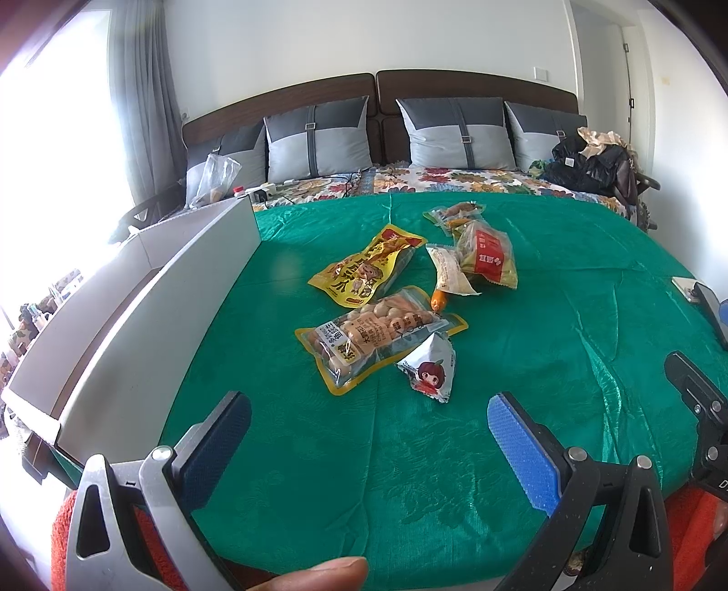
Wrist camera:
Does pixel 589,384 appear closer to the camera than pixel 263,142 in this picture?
Yes
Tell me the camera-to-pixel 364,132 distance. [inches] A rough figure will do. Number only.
48
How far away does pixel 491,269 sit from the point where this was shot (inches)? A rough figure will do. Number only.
12
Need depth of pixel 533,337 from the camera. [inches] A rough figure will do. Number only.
10
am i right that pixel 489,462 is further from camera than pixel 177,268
No
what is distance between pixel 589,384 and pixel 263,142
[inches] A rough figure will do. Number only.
65
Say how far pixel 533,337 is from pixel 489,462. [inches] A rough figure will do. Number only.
6
